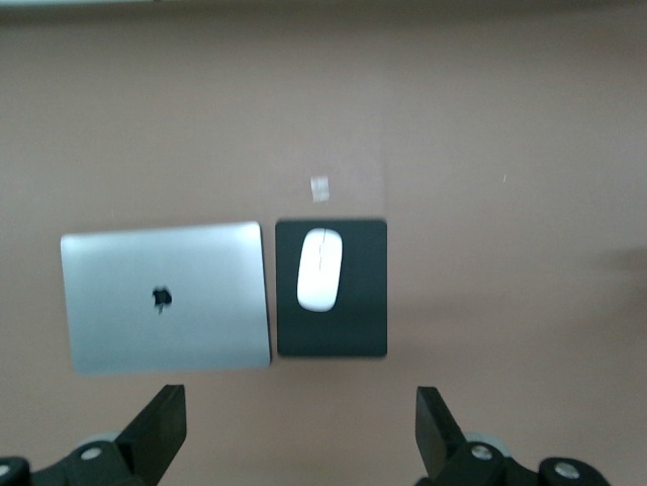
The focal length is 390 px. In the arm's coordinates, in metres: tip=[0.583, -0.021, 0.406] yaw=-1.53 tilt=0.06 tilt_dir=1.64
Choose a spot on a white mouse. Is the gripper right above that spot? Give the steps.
White mouse: at (319, 265)
Going straight down, the gripper lands at: (336, 264)
Offset right in the image ≈ -0.024 m
Offset up in the image ≈ -0.001 m
Image right, in the arm's axes = (cos(yaw), sin(yaw)) = (cos(-1.53), sin(-1.53)) = (0.041, -0.999)
Image up, in the arm's axes = (-sin(yaw), cos(yaw)) = (0.999, 0.041)
Move = offset right × image right + offset up × image up = -0.024 × (0.041, -0.999) + (-0.001) × (0.999, 0.041) = (-0.002, 0.024) m
Goal = tip + move = (0.583, -0.021) + (-0.002, 0.024) = (0.581, 0.003) m
Distance to move = √((-0.002)² + 0.024²) = 0.024 m
Lined up (within 0.02 m)? 0.024 ≥ 0.02, so no
